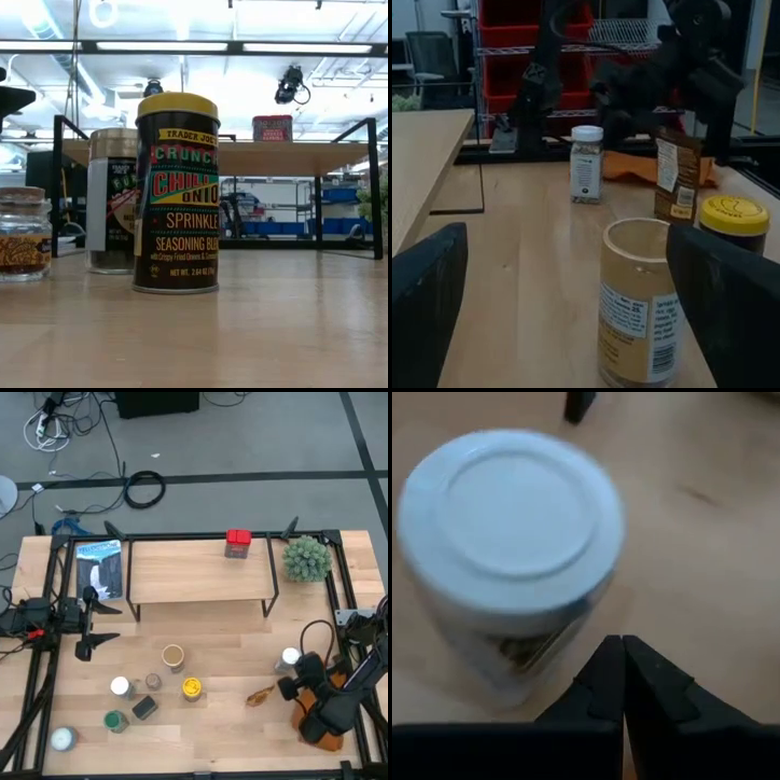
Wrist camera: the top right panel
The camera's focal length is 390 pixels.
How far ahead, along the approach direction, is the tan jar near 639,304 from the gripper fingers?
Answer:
10.5cm
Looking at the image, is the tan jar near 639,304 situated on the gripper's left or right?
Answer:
Right
